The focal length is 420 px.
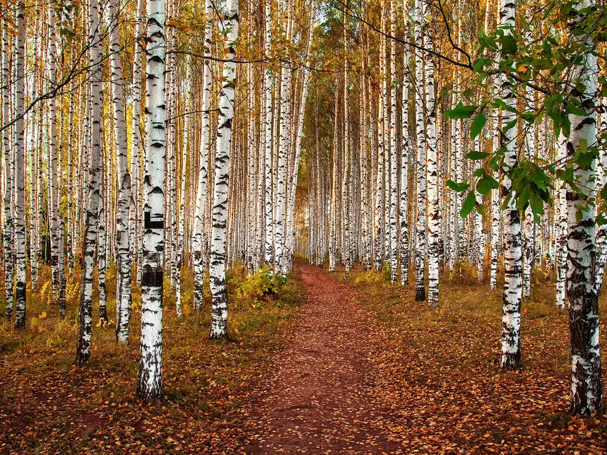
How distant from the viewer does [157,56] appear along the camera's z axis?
20.3 ft

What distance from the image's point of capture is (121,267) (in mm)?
8598

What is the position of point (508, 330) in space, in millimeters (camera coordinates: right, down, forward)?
(3545, 1775, 7010)

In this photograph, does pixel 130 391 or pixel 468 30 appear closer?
pixel 130 391

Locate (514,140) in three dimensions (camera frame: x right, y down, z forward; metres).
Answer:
(3.16, -1.31, 6.07)

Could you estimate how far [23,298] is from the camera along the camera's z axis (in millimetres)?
10334

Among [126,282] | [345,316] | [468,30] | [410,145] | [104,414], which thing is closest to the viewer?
[104,414]

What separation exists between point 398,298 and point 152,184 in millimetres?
10229

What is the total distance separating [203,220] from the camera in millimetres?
11989

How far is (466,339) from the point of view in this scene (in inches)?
350

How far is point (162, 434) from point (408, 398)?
12.3ft

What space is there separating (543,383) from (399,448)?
2629mm

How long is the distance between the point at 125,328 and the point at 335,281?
50.4ft

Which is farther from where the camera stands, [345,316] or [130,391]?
[345,316]

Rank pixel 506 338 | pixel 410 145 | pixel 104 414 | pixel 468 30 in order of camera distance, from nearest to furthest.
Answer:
pixel 104 414, pixel 506 338, pixel 468 30, pixel 410 145

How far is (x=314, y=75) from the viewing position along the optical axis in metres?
24.4

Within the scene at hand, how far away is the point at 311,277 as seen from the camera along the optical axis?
26337 millimetres

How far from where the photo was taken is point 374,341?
10.2m

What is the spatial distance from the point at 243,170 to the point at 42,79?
1575 cm

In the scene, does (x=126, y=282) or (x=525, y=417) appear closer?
(x=525, y=417)

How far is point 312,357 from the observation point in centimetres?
930

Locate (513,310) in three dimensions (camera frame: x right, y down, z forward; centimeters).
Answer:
(361, 143, 697)

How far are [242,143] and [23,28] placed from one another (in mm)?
19112
